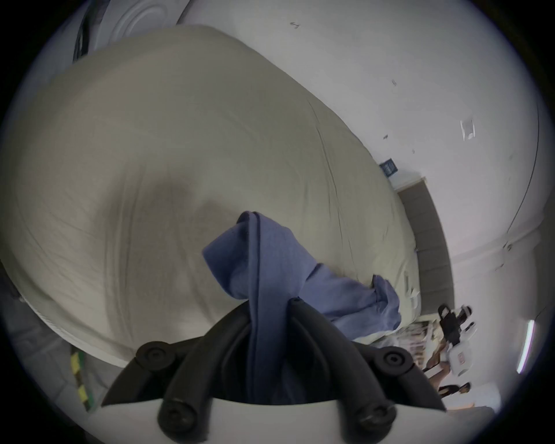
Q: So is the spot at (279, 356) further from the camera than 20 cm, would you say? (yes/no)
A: No
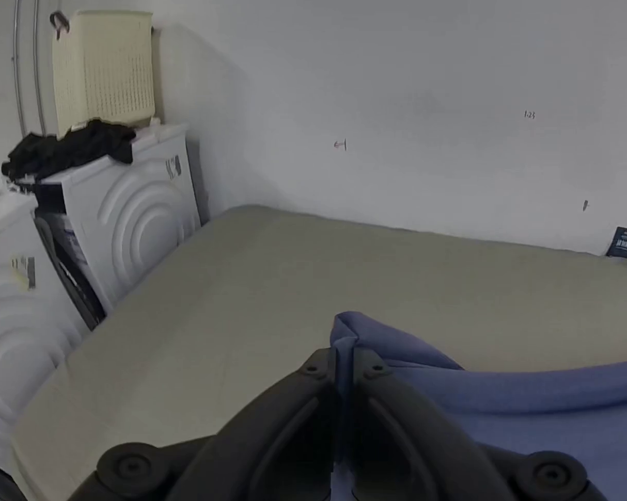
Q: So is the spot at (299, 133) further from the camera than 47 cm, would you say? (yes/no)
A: Yes
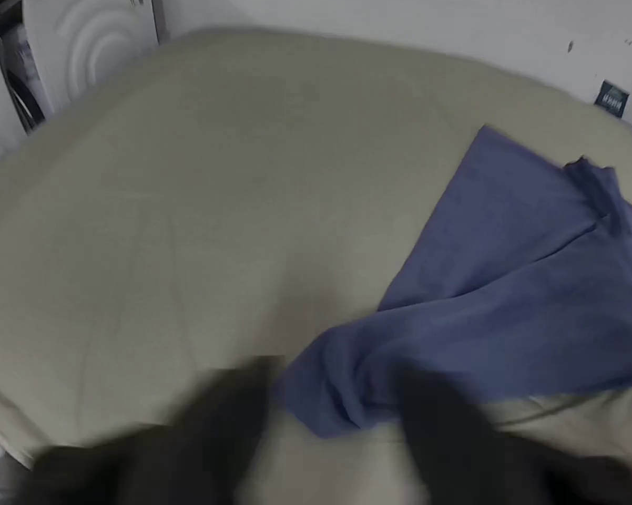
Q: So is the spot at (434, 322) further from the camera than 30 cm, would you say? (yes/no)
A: No
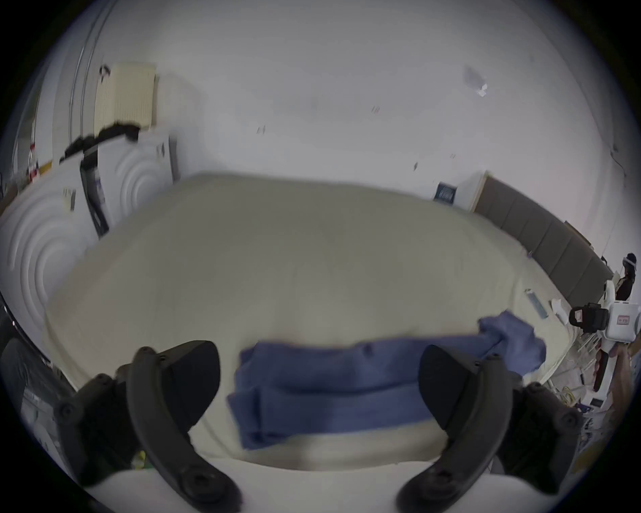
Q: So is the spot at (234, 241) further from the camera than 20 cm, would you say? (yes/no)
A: Yes
